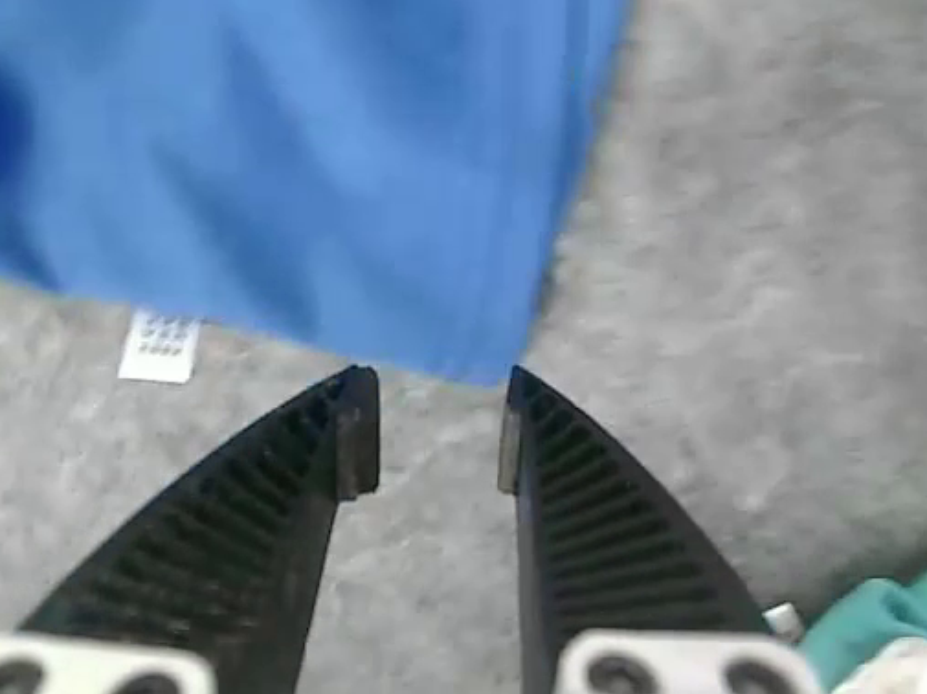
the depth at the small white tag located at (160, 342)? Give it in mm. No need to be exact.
About 202 millimeters.

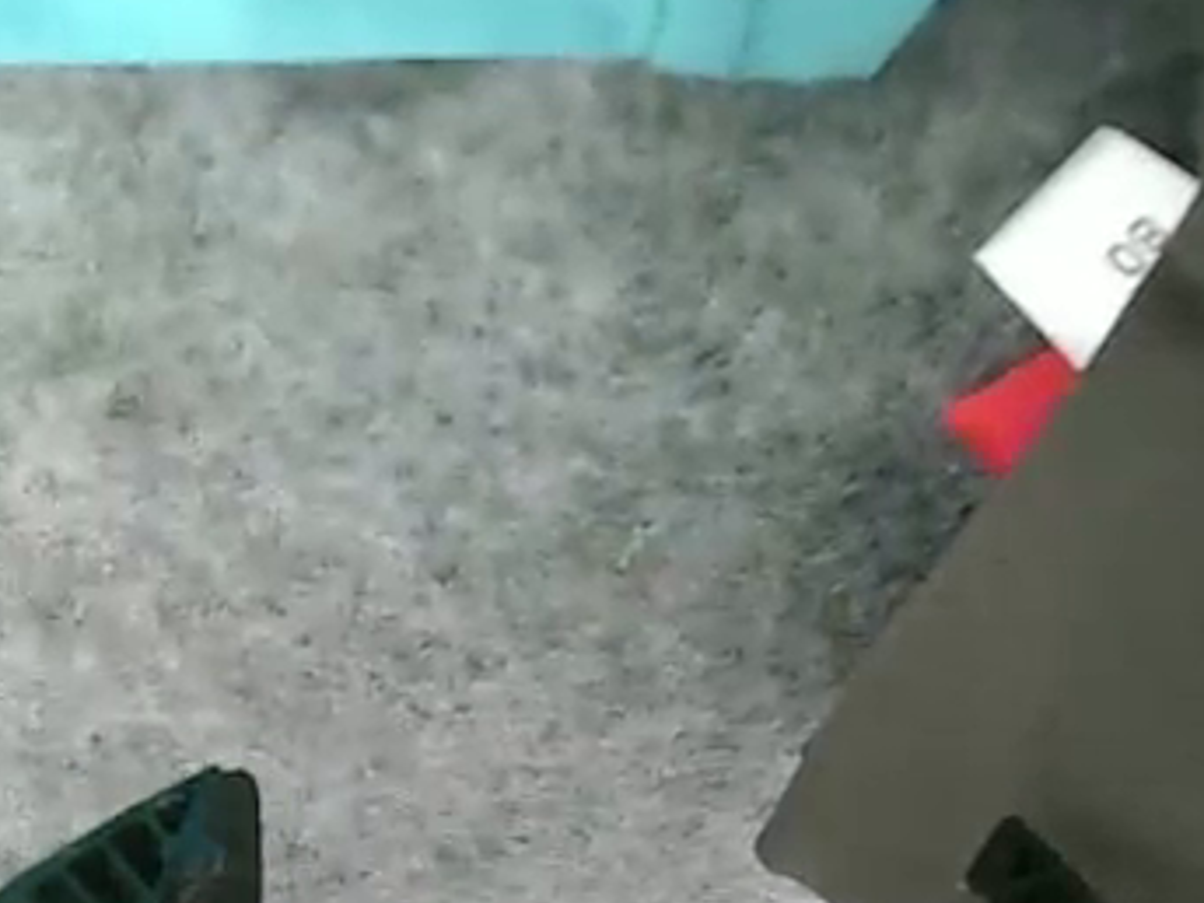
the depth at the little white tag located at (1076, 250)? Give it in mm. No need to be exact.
About 125 millimeters.

